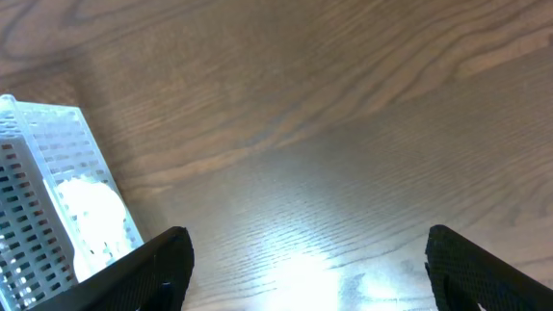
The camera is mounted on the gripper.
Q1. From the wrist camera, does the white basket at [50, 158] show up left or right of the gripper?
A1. Left

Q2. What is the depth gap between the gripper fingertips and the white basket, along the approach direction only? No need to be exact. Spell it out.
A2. Twenty-one centimetres

